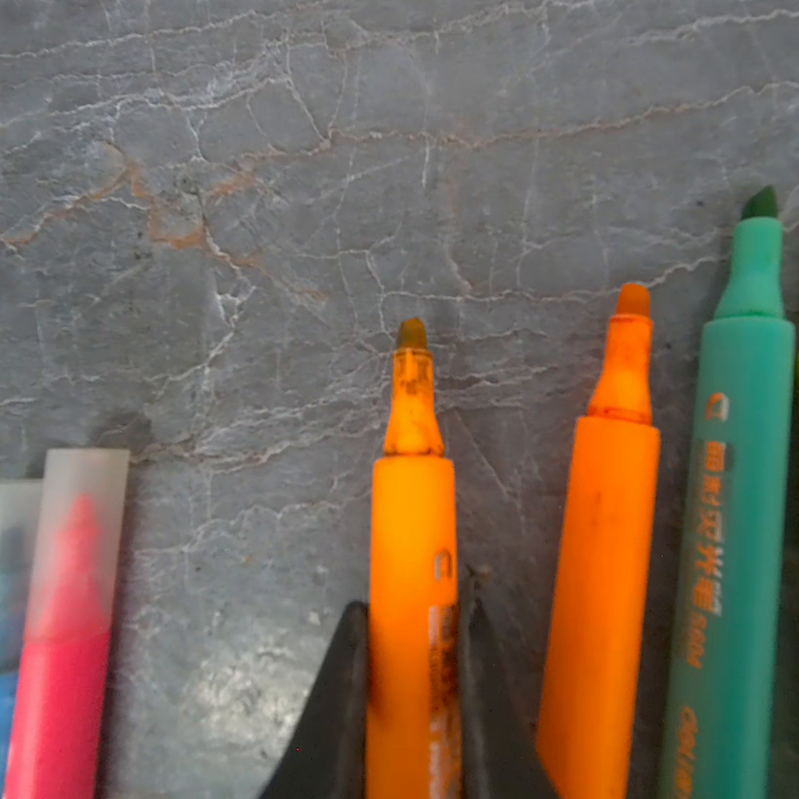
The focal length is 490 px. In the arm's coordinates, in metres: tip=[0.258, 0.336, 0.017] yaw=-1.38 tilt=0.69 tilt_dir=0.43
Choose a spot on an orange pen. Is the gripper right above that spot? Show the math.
Orange pen: pixel (604, 554)
Going straight down, the gripper lands at: (405, 632)
Offset right in the image ≈ 0.037 m
Offset up in the image ≈ 0.015 m
Image right, in the arm's axes = (cos(yaw), sin(yaw)) = (cos(-1.38), sin(-1.38)) = (0.190, -0.982)
Image up, in the arm's axes = (-sin(yaw), cos(yaw)) = (0.982, 0.190)
Move = offset right × image right + offset up × image up = 0.037 × (0.190, -0.982) + 0.015 × (0.982, 0.190) = (0.022, -0.033) m
Target = tip + move = (0.258, 0.336) + (0.022, -0.033) = (0.280, 0.303) m
Distance to move = √(0.022² + (-0.033)²) = 0.040 m
Lined up (within 0.02 m)? 0.040 ≥ 0.02, so no
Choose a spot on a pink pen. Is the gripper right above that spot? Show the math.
Pink pen: pixel (51, 760)
Going straight down, the gripper lands at: (405, 632)
Offset right in the image ≈ -0.067 m
Offset up in the image ≈ -0.022 m
Image right, in the arm's axes = (cos(yaw), sin(yaw)) = (cos(-1.38), sin(-1.38)) = (0.190, -0.982)
Image up, in the arm's axes = (-sin(yaw), cos(yaw)) = (0.982, 0.190)
Move = offset right × image right + offset up × image up = -0.067 × (0.190, -0.982) + (-0.022) × (0.982, 0.190) = (-0.034, 0.062) m
Target = tip + move = (0.258, 0.336) + (-0.034, 0.062) = (0.224, 0.398) m
Distance to move = √((-0.034)² + 0.062²) = 0.071 m
Lined up (within 0.02 m)? 0.071 ≥ 0.02, so no
